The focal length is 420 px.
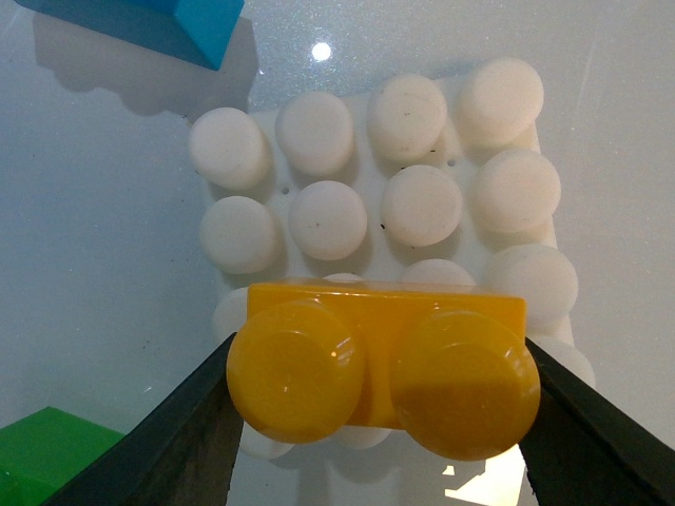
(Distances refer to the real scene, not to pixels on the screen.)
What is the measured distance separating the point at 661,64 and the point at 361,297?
0.159m

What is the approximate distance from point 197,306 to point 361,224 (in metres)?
0.077

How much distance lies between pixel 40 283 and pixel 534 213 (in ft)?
0.636

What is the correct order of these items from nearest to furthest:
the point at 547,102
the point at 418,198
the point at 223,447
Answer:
1. the point at 223,447
2. the point at 418,198
3. the point at 547,102

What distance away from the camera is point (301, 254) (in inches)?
5.88

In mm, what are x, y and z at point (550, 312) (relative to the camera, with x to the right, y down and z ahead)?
(69, 18, 136)

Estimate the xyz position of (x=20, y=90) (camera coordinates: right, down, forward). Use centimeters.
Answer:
(-13.6, -7.3, 18.0)

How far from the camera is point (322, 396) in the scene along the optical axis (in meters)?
0.073

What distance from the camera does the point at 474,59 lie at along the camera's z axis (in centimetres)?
16.3

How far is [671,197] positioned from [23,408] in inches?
10.60

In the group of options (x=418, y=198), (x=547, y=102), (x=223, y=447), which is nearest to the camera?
(x=223, y=447)

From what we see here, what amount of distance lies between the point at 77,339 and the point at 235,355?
132 mm

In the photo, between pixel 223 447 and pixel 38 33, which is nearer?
pixel 223 447

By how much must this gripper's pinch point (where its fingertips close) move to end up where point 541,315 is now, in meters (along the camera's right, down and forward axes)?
(0.058, -0.003, 0.035)

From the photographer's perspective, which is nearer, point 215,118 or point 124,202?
point 215,118

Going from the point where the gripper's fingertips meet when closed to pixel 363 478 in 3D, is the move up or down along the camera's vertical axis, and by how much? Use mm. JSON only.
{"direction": "down", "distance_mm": 63}

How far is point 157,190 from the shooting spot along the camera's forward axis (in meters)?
0.173

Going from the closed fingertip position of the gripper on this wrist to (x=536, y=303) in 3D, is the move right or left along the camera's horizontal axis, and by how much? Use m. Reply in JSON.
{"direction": "right", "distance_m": 0.056}

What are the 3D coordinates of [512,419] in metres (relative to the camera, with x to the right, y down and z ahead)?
(0.029, 0.027, 0.070)

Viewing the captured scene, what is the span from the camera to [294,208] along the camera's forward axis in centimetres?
14.1

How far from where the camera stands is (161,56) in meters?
0.175

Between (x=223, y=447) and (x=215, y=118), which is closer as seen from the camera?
(x=223, y=447)

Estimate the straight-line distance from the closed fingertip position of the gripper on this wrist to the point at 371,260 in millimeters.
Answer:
54

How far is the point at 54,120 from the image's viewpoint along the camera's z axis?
17.8 centimetres

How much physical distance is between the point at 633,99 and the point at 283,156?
5.25 inches

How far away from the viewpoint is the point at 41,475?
5.21 inches

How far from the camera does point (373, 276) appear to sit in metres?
0.152
